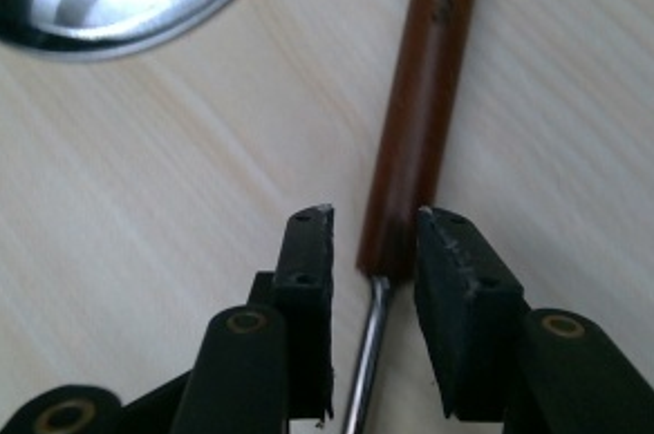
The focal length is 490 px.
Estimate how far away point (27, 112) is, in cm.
16.4
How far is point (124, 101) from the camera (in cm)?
15.9
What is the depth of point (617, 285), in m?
0.132
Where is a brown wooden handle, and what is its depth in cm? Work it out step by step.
Position in the image: (410, 151)
Edges: (391, 101), (450, 113)
Apparent size = sqrt((450 - 391)^2 + (113 - 101)^2) = 60 px
Physical size ≈ 1.7 cm
Depth = focal length * physical size / apparent size = 490 * 1.7 / 60 = 13.9 cm
